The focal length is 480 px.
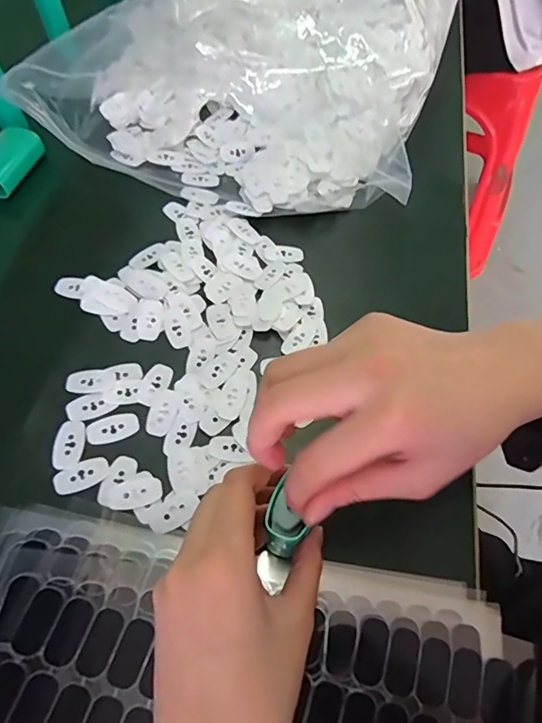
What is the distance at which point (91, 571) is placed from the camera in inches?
10.18

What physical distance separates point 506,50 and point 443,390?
0.99 metres

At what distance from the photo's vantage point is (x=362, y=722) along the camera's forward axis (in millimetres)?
221

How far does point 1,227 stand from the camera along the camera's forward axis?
0.41 meters

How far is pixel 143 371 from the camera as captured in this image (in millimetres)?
330

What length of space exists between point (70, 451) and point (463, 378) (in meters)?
0.23

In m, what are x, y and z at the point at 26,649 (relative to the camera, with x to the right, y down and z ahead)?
(-0.119, 0.142, 0.238)

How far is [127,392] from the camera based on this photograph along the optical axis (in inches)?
12.57

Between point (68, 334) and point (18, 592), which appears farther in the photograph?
point (68, 334)

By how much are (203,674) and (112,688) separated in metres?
0.08

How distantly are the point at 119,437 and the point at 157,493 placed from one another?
0.147ft

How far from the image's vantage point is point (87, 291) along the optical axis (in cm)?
35.5

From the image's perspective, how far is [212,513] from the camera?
8.10 inches

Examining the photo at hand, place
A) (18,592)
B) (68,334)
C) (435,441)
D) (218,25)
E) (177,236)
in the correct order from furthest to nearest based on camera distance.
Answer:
(218,25) > (177,236) > (68,334) > (18,592) > (435,441)

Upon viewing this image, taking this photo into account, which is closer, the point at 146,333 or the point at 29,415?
the point at 29,415

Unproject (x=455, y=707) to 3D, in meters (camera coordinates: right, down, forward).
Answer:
(0.093, 0.174, 0.223)

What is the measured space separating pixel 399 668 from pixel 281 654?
3.48 inches

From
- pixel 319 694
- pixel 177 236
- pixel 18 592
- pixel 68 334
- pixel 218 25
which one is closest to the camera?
pixel 319 694

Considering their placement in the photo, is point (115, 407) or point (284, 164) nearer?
point (115, 407)

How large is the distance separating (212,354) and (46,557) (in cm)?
15.5

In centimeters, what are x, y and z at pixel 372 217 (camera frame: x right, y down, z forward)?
(8.9, -12.2, 41.1)

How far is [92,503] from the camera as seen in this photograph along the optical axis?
0.28 meters

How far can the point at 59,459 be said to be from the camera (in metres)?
0.29
